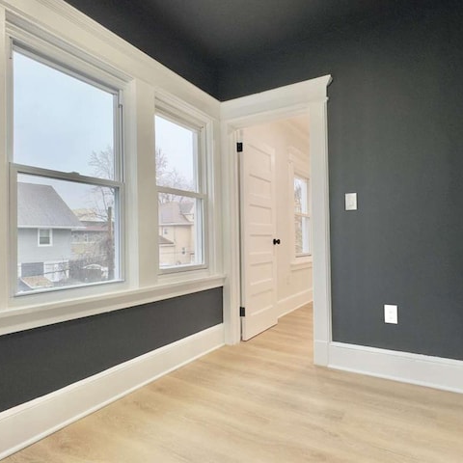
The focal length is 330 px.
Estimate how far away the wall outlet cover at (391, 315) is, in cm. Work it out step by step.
Opposite edges: (390, 304), (390, 324)
True span ≈ 14.0 cm
Span in pixels = 324 - 304 = 20 px
Depth = focal length * true span / span in pixels = 330 * 14.0 / 20 = 231.0 cm
